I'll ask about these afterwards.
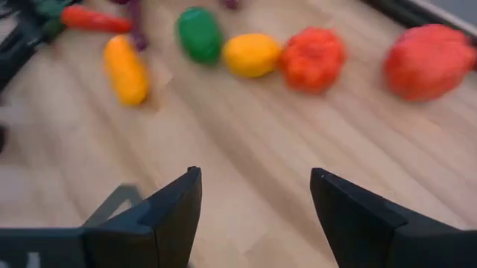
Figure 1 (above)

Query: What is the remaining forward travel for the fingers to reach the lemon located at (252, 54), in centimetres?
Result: about 22.1cm
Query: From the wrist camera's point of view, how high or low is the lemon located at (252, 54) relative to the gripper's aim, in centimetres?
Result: up 4.5cm
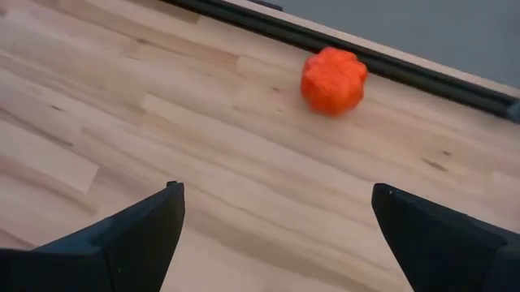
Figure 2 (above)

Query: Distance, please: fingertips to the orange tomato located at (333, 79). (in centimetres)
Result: about 21.3cm
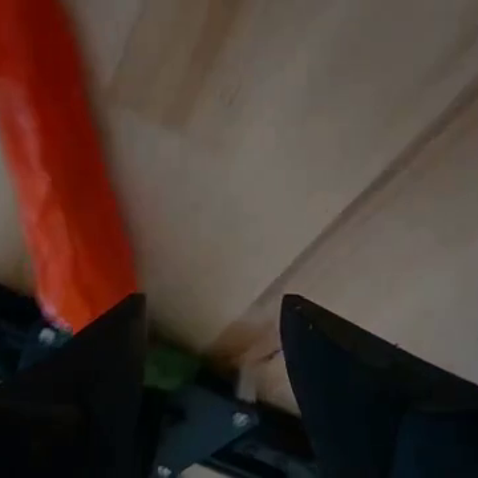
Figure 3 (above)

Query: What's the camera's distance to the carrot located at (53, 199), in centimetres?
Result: about 14.5cm
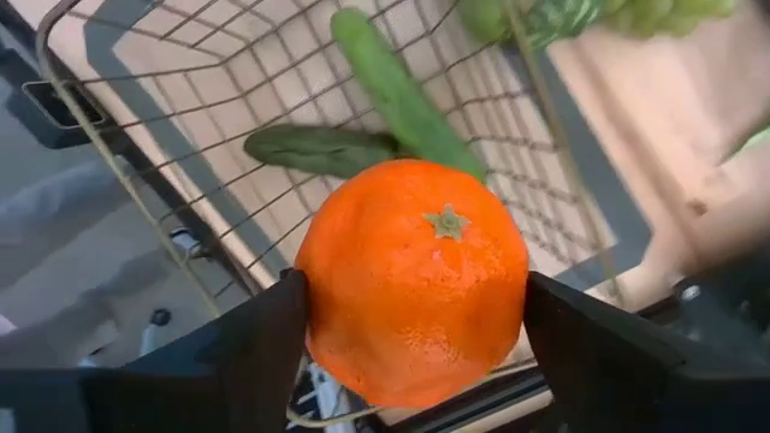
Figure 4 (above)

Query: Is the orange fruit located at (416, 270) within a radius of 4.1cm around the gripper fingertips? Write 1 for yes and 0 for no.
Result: 1
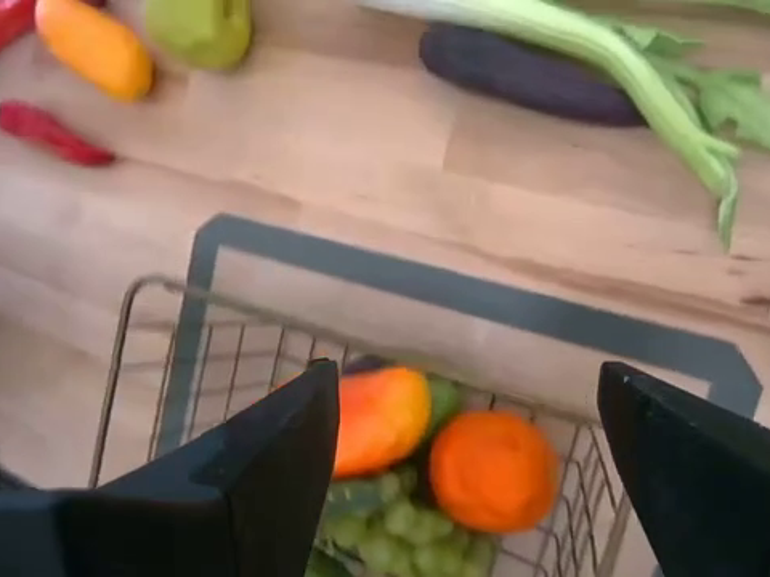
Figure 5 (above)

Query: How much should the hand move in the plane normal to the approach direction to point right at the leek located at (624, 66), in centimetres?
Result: right 9.8cm, up 7.3cm
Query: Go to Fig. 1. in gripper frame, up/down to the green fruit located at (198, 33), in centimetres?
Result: up 7.1cm
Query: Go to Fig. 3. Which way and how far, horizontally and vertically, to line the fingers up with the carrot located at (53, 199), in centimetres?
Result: left 5.3cm, up 2.0cm
